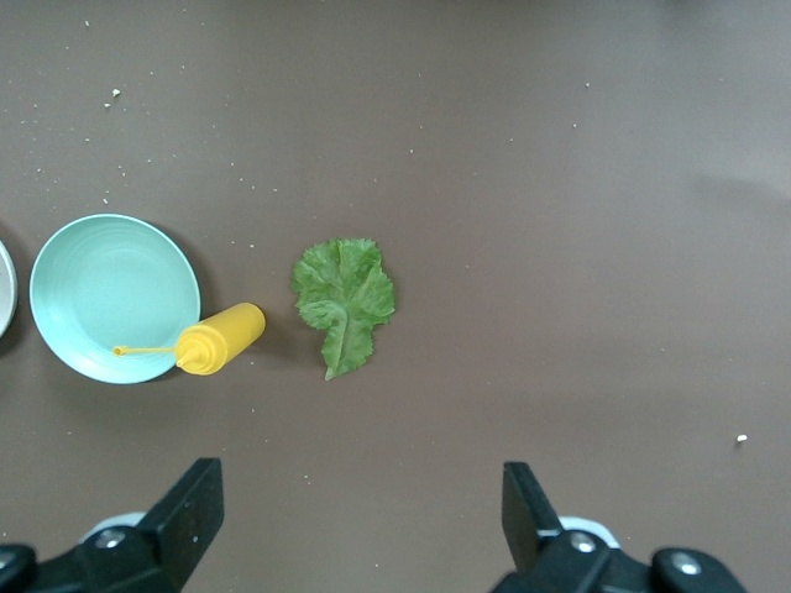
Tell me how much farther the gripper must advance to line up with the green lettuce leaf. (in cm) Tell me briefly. Something like 40.0cm.
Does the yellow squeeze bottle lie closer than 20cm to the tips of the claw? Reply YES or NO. NO
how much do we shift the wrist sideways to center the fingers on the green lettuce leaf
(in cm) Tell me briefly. 5.2cm to the left, approximately.
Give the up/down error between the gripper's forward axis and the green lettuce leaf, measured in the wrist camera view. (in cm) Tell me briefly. Should be 2.7cm up.
